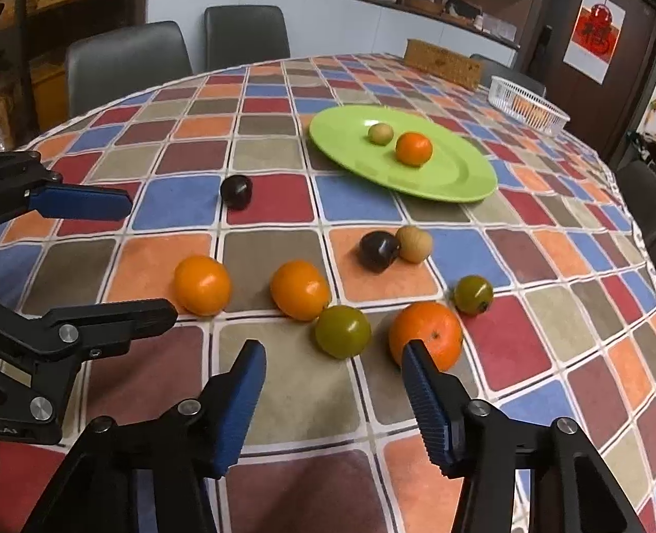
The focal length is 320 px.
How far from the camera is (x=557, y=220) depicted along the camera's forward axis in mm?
328

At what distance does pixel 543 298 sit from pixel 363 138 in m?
0.262

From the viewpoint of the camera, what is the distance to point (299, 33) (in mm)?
1204

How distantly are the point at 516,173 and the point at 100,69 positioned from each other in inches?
37.81

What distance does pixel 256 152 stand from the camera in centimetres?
30.3

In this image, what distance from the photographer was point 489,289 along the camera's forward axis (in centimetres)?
19.1

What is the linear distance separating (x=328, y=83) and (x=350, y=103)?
11.3cm

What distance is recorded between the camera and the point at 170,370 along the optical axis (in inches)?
5.75

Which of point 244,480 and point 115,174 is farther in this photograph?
point 115,174

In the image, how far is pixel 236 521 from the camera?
102 millimetres

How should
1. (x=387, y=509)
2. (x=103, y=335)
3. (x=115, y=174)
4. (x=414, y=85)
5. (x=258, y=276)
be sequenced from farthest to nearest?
(x=414, y=85), (x=115, y=174), (x=258, y=276), (x=387, y=509), (x=103, y=335)

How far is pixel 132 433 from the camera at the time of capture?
6.4 centimetres

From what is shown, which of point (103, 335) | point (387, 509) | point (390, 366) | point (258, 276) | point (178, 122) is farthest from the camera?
point (178, 122)

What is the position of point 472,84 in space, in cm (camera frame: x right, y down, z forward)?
(44.3, -55.8, 78.8)

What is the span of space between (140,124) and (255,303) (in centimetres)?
32.4

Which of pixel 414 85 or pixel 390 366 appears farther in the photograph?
pixel 414 85

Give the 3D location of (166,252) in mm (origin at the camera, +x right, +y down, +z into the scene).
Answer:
(-111, -9, 198)

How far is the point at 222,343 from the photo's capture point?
163mm

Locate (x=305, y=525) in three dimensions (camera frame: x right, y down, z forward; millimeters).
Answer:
(-11, 115, 106)

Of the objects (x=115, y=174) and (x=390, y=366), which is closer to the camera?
(x=390, y=366)

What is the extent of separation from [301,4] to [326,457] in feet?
5.295

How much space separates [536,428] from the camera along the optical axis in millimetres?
65

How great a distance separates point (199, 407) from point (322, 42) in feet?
5.782
